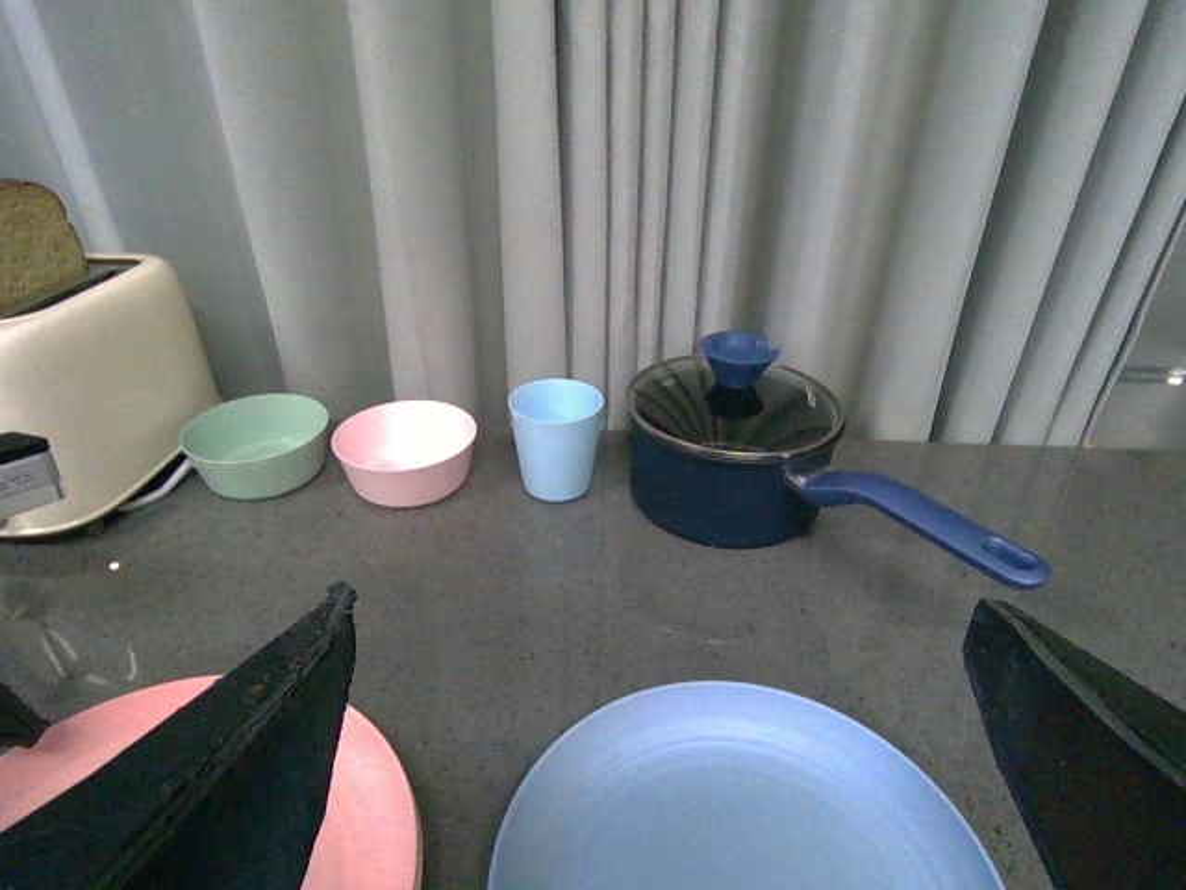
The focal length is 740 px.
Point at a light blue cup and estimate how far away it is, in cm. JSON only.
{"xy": [556, 436], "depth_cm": 56.0}
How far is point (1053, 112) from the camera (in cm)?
52.8
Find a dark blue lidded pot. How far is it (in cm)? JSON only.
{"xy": [731, 457], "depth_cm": 50.5}
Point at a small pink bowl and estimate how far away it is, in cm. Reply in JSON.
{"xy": [404, 453], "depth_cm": 65.0}
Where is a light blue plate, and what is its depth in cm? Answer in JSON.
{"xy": [742, 798], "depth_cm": 37.1}
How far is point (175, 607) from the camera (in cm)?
48.9
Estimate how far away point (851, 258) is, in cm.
61.8
